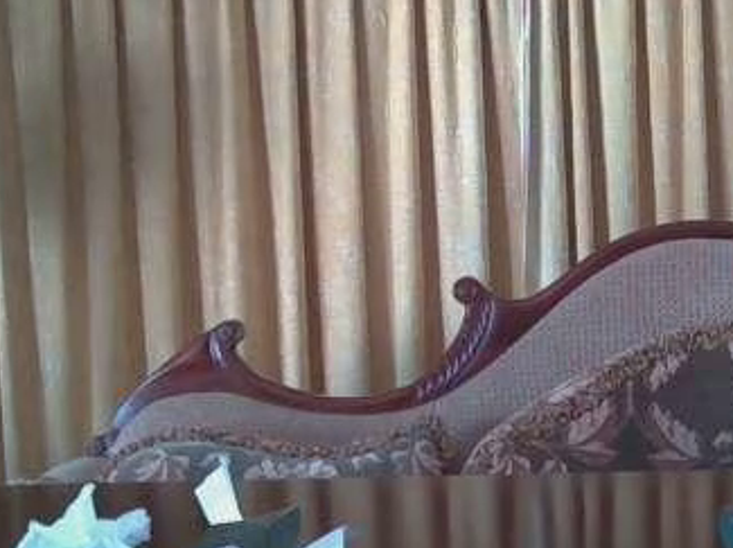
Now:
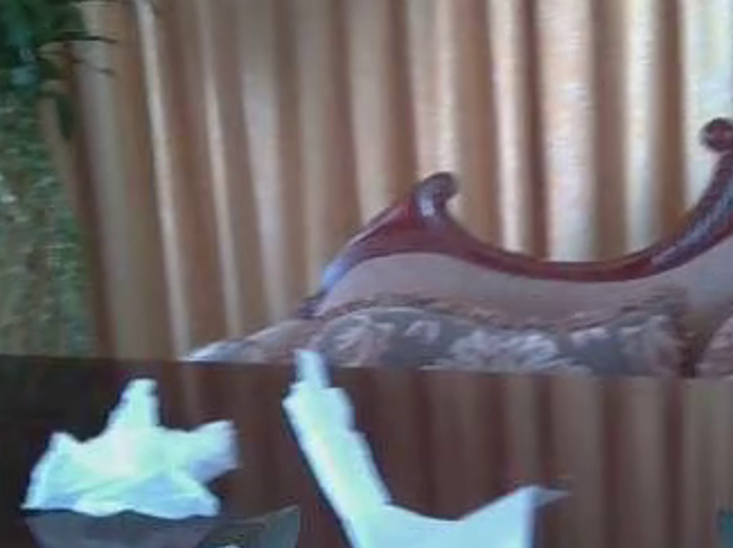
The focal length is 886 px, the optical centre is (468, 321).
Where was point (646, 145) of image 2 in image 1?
[409, 294]
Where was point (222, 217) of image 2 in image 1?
[1, 360]
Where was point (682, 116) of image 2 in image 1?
[438, 271]
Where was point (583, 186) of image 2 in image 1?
[355, 329]
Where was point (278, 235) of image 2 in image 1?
[60, 377]
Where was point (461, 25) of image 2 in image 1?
[244, 188]
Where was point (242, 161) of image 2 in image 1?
[25, 305]
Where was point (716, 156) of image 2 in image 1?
[465, 307]
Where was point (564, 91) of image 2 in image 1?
[338, 247]
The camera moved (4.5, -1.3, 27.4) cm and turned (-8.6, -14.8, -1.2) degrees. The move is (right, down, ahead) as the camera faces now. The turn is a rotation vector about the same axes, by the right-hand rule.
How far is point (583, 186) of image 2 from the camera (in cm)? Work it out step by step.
In image 1: (355, 329)
Lens distortion: small
Corrected for the turn = (355, 329) rotated by (8.6, 14.8, 1.2) degrees = (587, 194)
Parallax in y = 194 - 186 = 8 px, too small to triangulate
Depth ≈ 223.5 cm
